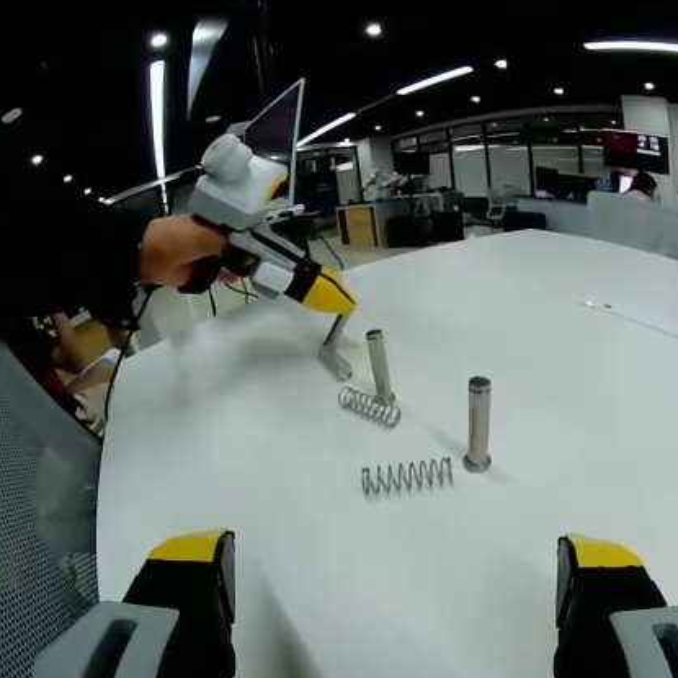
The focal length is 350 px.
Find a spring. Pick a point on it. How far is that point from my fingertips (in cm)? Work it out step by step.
Where the fingertips would meet: at (399, 547), depth ≈ 12.5 cm
Spring: at (432, 472), depth ≈ 19.9 cm
Ahead = object depth - fingertip depth = 19.9 - 12.5 = 7.4 cm
Right of the fingertips ≈ 2.1 cm
Down from the fingertips ≈ -1.3 cm
Straight-line distance = sqrt(ahead^2 + right^2 + down^2) = sqrt(7.4^2 + 2.1^2 + (-1.3)^2) = 7.8 cm
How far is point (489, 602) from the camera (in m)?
0.127
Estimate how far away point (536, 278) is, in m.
0.509
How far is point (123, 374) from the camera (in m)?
0.411
